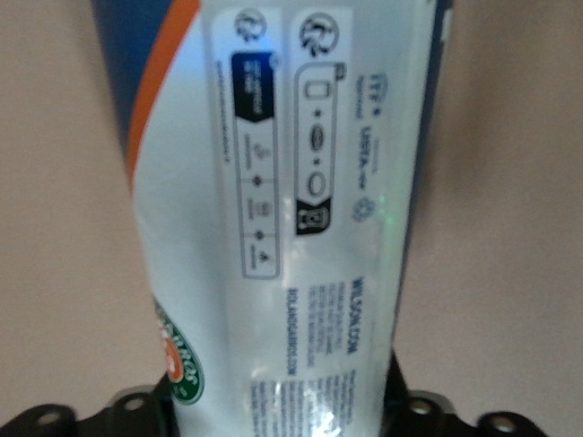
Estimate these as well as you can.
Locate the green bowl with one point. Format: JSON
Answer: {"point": null}
